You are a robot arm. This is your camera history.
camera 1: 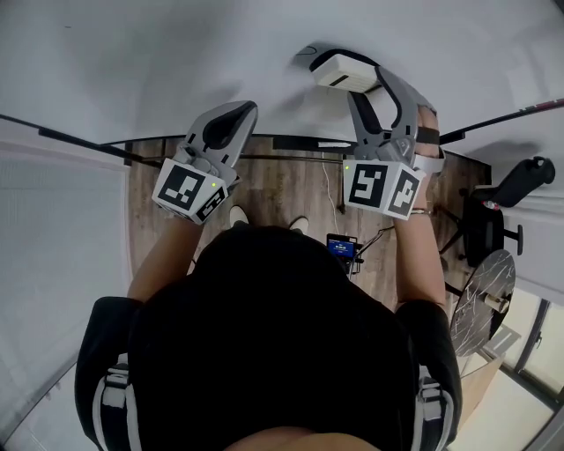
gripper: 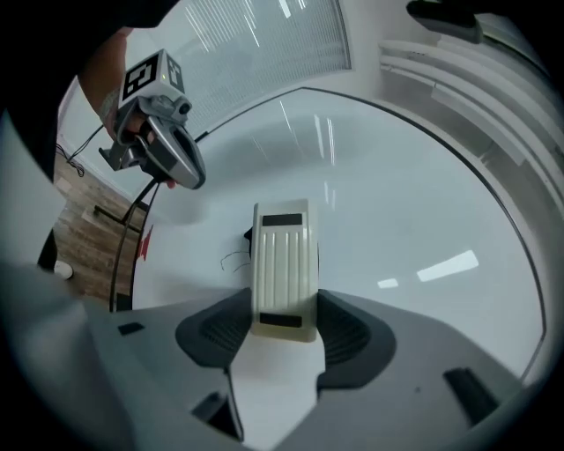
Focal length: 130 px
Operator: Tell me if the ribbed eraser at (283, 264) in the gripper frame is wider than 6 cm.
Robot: No.
